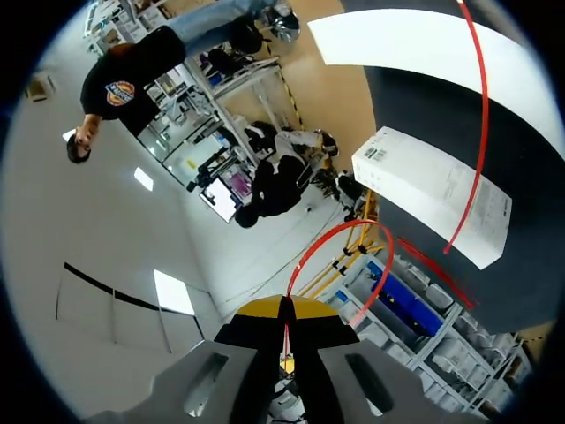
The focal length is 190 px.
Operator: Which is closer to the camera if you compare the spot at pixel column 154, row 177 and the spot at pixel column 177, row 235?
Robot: the spot at pixel column 177, row 235
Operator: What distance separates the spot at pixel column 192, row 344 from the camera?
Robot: It's 153cm away.
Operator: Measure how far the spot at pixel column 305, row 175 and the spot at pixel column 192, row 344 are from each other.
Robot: approx 223cm
